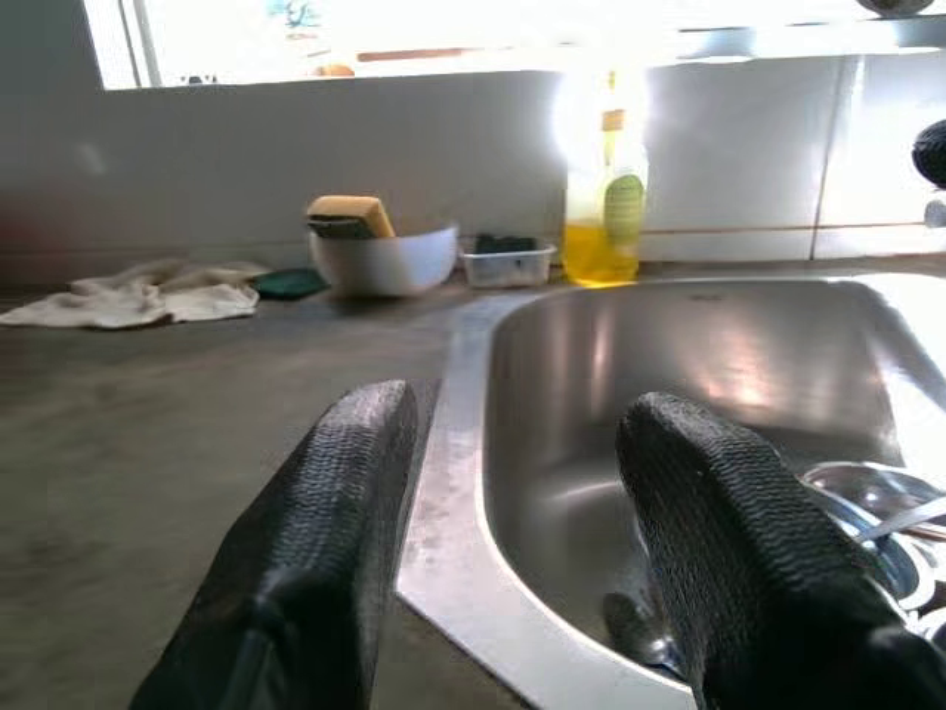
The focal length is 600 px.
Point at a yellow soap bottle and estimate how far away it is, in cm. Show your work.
Pixel: (606, 176)
Endpoints: (596, 285), (617, 75)
Apparent size = sqrt((617 - 596)**2 + (285 - 75)**2) = 211 px
Physical size ~ 18.0 cm
Depth = focal length * physical size / apparent size = 600 * 18.0 / 211 = 51.2 cm
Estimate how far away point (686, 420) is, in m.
0.08
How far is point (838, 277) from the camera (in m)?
0.55
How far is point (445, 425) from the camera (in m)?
0.29
